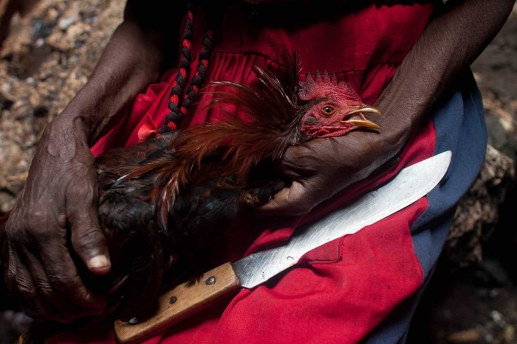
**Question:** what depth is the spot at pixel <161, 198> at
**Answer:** 0.562 m.

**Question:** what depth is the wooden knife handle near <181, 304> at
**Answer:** 0.576 m.

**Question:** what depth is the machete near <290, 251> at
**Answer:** 0.585 m.

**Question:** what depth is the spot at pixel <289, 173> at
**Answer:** 0.578 m.

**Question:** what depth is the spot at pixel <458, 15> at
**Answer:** 0.603 m.

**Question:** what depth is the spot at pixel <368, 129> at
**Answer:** 0.576 m.

